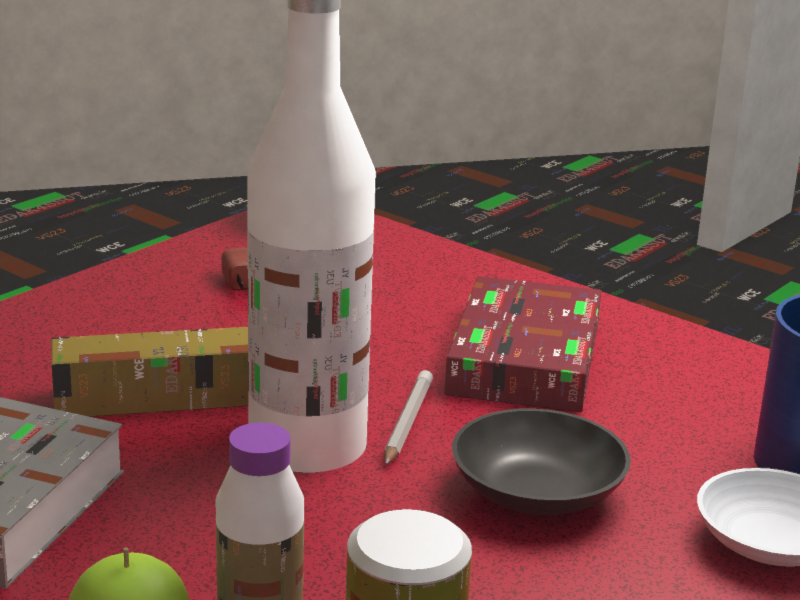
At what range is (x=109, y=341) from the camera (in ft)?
3.29

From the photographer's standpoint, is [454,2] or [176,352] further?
[454,2]

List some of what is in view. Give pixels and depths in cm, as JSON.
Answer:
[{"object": "pencil", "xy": [407, 416], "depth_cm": 99.1}, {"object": "bowl", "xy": [540, 460], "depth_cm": 95.6}]

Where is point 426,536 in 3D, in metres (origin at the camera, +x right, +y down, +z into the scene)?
(0.011, 0.101, 0.642)

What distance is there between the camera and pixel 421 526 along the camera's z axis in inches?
25.55

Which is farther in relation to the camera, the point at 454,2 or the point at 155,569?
the point at 454,2

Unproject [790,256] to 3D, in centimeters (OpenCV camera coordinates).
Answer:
(82.7, -9.2, 319.8)

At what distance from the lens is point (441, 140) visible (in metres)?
3.62

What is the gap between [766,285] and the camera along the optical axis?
3055mm

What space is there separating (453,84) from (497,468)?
8.853 ft

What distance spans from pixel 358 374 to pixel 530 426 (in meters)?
0.12

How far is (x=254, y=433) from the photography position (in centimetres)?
74.8

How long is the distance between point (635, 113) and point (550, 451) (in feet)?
9.45

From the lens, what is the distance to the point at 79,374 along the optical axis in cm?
97.9

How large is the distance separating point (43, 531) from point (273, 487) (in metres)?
0.18

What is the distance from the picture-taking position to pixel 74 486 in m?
0.88

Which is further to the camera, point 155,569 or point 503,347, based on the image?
point 503,347

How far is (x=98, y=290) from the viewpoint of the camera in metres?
1.17
